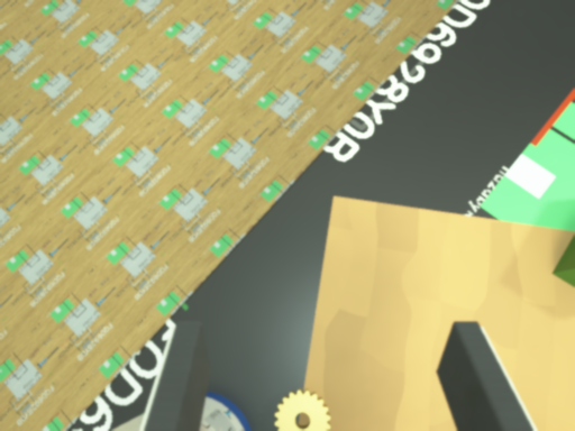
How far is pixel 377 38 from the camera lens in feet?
4.141

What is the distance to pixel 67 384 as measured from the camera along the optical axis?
104.2cm

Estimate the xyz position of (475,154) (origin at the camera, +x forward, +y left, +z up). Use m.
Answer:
(0.260, -0.126, 0.041)

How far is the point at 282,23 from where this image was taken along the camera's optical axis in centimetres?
130.5

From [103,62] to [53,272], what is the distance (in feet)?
2.334

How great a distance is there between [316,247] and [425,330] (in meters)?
0.082

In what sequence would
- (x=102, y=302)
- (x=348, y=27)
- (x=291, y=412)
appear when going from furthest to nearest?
1. (x=348, y=27)
2. (x=102, y=302)
3. (x=291, y=412)

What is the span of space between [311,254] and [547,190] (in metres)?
0.158

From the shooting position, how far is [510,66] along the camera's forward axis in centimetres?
27.6

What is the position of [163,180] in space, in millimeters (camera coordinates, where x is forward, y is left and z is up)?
(1182, 378, 108)

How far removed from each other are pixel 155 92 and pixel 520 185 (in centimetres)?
123.1

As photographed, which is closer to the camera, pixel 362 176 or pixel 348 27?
pixel 362 176

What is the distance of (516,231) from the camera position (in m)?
0.245

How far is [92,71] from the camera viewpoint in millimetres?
1308

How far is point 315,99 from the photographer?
1.219 m

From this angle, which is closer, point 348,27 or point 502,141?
point 502,141

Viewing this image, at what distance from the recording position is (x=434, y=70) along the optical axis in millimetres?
280
